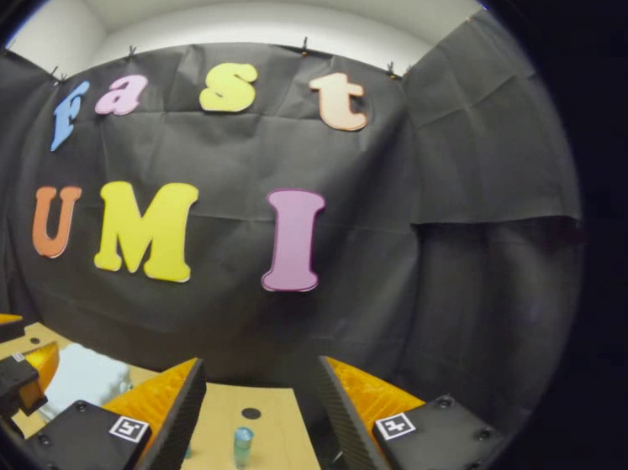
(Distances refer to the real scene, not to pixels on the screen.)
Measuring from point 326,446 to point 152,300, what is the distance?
3.103 feet

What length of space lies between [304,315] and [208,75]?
100.8 centimetres

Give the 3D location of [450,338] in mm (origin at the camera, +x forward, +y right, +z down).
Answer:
(760, 464, 355)

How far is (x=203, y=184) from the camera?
0.766 meters

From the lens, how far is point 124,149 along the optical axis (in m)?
0.734

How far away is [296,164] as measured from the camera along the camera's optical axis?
0.822 metres

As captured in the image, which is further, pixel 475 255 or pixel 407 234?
pixel 407 234

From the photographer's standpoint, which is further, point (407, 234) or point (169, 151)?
point (407, 234)

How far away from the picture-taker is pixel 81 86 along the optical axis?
736 millimetres

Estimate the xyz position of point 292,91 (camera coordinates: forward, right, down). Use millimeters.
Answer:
(856, -43, -581)

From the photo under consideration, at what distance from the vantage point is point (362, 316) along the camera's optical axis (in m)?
0.849

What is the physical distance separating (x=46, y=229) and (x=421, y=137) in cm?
147.8

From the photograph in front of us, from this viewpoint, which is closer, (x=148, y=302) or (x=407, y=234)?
(x=148, y=302)

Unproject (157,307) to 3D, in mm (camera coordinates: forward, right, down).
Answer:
(708, -467, 245)

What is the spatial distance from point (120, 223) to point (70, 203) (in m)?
0.278

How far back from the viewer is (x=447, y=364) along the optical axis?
0.731 m

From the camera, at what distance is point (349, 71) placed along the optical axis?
3.035 feet

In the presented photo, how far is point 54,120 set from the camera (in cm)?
71.3

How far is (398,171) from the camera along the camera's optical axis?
93.4 cm

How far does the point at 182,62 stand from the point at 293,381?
1377 millimetres

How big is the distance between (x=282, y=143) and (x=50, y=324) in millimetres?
1203
